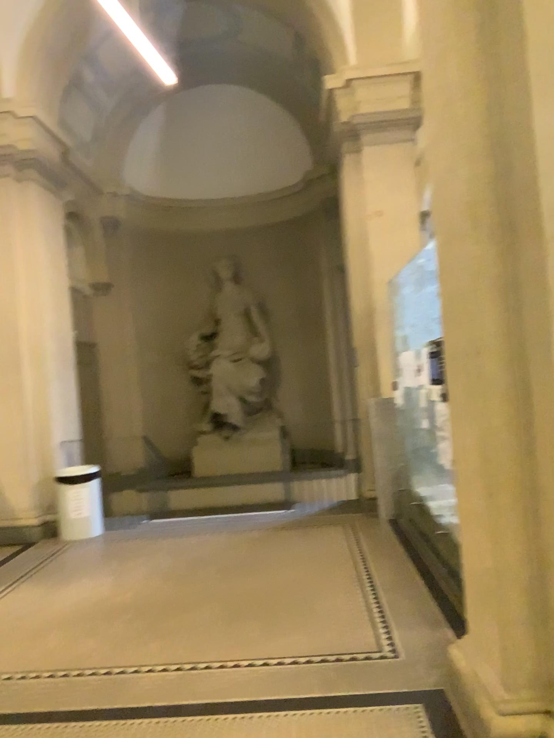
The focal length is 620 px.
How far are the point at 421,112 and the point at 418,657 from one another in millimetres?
2733

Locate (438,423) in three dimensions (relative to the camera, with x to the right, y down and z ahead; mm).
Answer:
(1029, 398, 3895)

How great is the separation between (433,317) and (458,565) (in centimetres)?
110

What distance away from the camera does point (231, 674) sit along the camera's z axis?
327cm

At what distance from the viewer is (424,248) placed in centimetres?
283

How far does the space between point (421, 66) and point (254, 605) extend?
11.2 ft

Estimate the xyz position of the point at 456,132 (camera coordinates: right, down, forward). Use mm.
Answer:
(714, -905, 2441)

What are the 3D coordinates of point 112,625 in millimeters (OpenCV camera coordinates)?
(-1063, 1726, 4016)

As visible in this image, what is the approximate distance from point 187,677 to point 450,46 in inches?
129

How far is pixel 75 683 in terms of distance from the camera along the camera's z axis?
3.29m

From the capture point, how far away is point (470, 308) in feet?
7.86

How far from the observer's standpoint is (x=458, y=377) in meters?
2.43

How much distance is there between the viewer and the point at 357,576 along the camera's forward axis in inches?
181

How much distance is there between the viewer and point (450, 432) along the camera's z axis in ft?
8.18

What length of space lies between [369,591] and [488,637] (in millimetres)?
1927

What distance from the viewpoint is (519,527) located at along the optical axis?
7.76 feet

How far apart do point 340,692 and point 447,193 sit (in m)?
2.38

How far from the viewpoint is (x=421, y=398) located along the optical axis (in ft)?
13.5
